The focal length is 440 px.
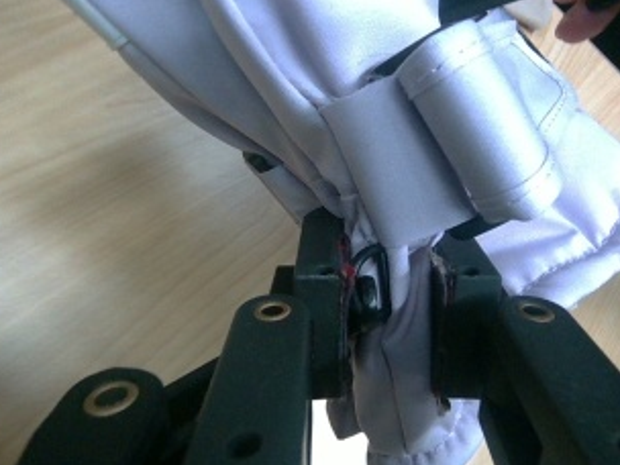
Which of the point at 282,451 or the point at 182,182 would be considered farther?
the point at 182,182

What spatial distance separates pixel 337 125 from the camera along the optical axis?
0.079m

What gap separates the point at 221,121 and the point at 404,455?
0.081m

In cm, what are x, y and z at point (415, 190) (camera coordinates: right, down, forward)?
(1.9, -0.8, 8.0)

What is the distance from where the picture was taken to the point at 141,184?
23.1cm

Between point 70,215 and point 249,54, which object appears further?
point 70,215

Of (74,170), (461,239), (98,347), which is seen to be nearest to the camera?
(461,239)

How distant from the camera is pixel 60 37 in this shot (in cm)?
24.7

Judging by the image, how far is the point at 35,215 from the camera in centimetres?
21.1

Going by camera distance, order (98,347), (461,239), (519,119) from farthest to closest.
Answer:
1. (98,347)
2. (461,239)
3. (519,119)

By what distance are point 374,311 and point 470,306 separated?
0.062 feet

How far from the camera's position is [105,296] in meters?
0.207

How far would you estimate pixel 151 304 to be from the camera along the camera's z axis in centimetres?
21.2

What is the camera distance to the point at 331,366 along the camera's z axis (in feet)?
0.268

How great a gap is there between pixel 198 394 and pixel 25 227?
17.9 centimetres

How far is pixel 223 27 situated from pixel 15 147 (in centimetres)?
18.8

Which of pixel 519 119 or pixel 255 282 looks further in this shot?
pixel 255 282

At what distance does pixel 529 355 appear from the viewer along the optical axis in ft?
0.202

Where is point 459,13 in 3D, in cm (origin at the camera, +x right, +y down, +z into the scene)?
(2.9, -4.3, 8.4)

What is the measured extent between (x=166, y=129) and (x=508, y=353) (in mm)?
223

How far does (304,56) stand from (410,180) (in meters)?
0.029

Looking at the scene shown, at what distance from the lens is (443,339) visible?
0.081 m

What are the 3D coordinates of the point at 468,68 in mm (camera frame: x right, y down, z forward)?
(25, -26, 68)
